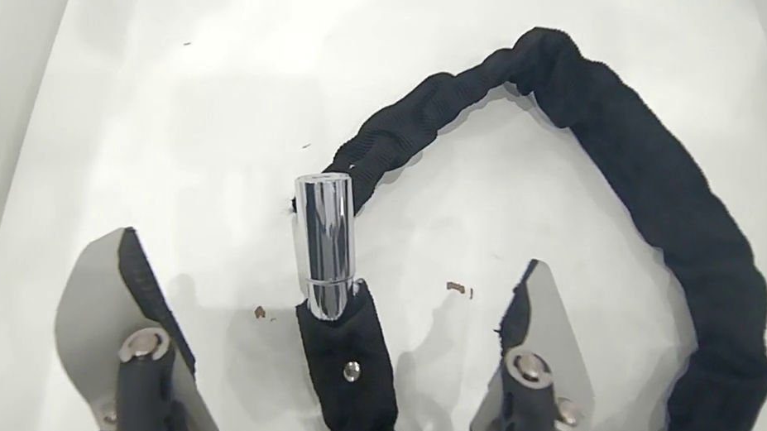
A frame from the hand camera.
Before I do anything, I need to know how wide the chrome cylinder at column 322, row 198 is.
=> Approx. 0.7 inches
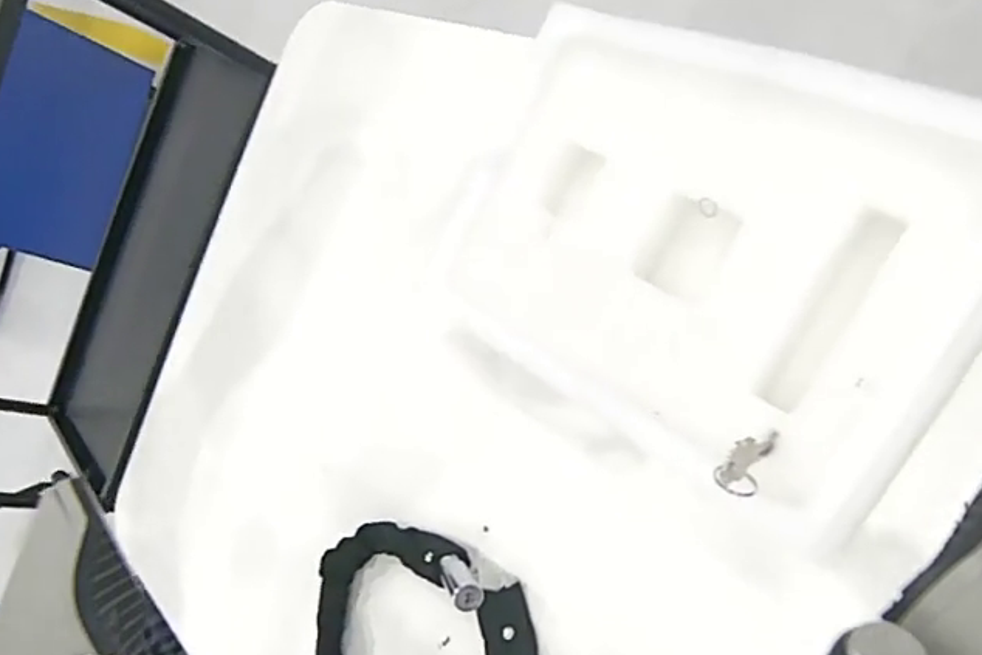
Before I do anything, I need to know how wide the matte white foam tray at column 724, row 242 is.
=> Approx. 8.1 inches
